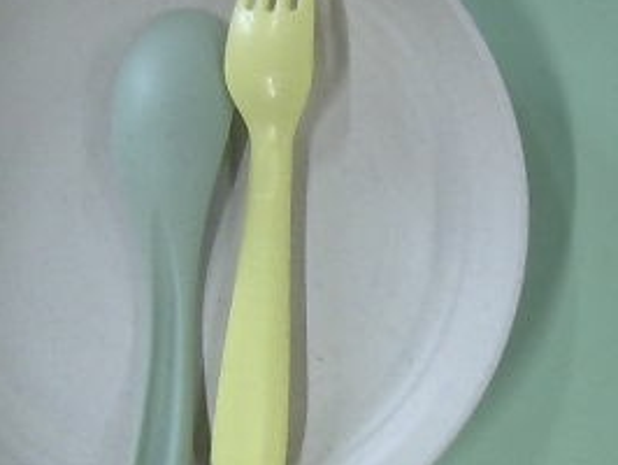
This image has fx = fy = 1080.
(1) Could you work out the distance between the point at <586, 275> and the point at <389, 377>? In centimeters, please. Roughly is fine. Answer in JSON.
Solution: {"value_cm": 6}
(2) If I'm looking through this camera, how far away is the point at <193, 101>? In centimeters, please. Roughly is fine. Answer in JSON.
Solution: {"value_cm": 32}
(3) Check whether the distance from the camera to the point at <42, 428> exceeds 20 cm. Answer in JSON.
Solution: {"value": true}
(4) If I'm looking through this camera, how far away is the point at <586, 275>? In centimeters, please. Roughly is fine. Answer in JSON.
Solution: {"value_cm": 31}
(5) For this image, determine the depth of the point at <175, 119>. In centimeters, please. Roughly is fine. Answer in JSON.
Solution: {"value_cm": 32}
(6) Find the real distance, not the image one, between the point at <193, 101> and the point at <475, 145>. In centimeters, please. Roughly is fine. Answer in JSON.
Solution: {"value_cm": 8}
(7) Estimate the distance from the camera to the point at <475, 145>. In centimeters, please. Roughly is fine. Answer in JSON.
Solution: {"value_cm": 31}
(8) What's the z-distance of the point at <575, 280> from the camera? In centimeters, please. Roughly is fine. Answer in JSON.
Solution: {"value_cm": 31}
